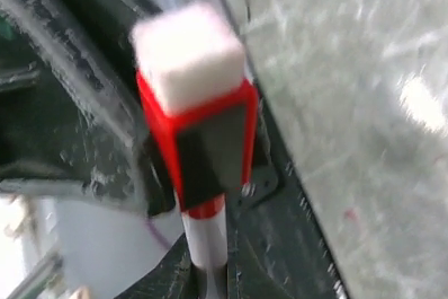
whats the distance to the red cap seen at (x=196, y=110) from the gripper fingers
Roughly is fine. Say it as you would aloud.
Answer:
nine centimetres
